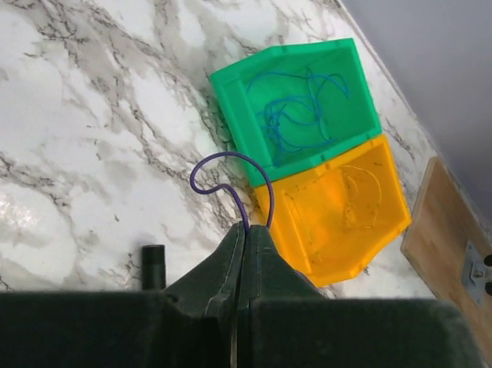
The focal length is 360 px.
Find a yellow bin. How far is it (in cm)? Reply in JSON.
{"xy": [341, 209], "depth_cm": 48.4}
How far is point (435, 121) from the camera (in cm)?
68.1
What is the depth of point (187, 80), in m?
0.364
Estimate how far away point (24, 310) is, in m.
0.033
